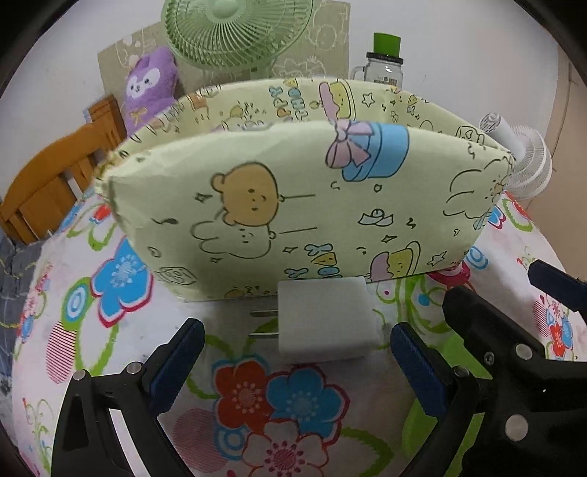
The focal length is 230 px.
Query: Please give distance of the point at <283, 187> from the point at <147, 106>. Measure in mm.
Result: Straight line: 449 mm.
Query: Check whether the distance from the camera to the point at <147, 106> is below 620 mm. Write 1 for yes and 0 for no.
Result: 1
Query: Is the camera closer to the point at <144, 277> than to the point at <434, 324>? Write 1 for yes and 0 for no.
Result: 0
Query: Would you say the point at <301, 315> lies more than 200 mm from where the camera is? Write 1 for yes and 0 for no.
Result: 0
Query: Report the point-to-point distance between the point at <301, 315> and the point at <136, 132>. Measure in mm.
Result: approx 123 mm
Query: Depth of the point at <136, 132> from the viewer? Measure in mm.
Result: Close to 79 mm.
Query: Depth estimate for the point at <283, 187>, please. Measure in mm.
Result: I'd say 66 mm.
